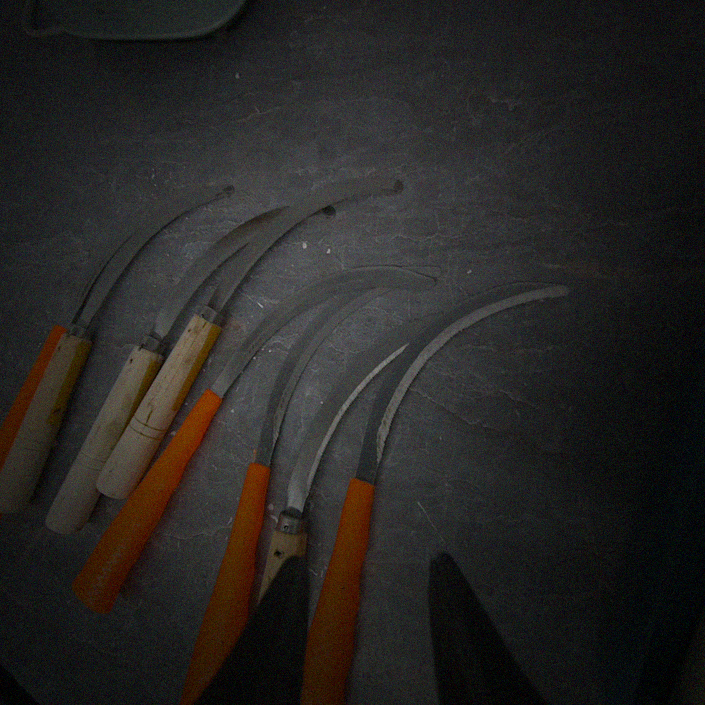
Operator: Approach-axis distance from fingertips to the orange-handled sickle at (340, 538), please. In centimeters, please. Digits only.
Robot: 9.7
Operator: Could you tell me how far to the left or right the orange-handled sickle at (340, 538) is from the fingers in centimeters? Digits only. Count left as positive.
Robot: 1.8
